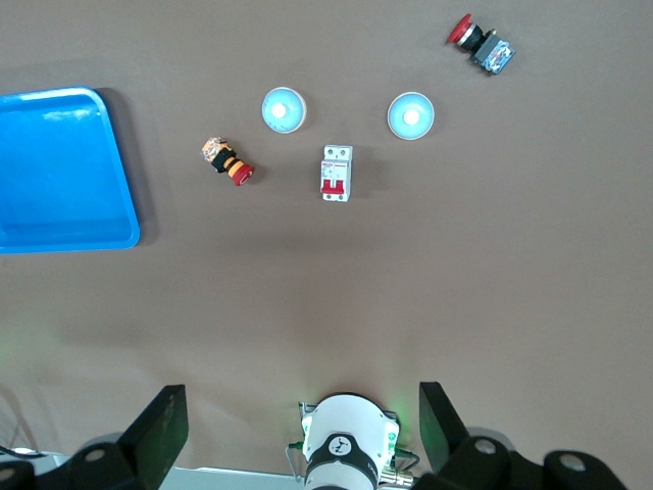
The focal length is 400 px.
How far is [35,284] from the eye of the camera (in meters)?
0.782

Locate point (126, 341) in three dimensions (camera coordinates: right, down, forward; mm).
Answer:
(-411, 193, 796)

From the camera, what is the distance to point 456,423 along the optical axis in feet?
0.389

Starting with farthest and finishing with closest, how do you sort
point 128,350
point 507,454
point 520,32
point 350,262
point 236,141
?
point 128,350 → point 350,262 → point 236,141 → point 520,32 → point 507,454

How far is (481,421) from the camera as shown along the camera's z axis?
72.5 cm

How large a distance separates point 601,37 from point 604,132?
117mm

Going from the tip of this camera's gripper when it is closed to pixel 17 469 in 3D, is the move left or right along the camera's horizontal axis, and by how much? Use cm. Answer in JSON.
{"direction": "left", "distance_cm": 6.6}

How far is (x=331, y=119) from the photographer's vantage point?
1.896ft

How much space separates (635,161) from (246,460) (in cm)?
90.0

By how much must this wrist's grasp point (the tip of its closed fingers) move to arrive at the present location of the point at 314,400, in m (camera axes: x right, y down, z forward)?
(-0.017, 0.242, 0.606)

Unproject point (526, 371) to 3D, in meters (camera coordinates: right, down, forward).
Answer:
(0.340, 0.214, 0.672)

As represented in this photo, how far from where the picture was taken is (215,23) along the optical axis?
555 mm

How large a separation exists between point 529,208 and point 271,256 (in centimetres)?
40.8

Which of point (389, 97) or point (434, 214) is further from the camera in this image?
point (434, 214)

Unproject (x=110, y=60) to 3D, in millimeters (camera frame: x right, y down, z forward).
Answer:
(-333, -284, 597)

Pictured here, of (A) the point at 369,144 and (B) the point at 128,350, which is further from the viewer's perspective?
(B) the point at 128,350

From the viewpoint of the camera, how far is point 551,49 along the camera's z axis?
0.501 meters

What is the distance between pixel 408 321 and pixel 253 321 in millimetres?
279

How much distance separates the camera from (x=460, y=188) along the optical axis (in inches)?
22.88

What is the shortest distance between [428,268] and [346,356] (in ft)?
0.741

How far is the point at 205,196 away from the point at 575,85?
0.560 meters

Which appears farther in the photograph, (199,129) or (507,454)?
(199,129)

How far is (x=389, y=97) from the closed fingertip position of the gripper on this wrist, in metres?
0.483

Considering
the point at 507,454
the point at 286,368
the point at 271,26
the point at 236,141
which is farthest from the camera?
the point at 286,368

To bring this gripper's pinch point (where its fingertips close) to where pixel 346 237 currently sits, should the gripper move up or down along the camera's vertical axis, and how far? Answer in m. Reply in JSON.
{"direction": "up", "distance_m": 0.074}

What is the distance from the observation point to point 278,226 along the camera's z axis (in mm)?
650

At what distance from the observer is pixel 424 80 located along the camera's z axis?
538 mm
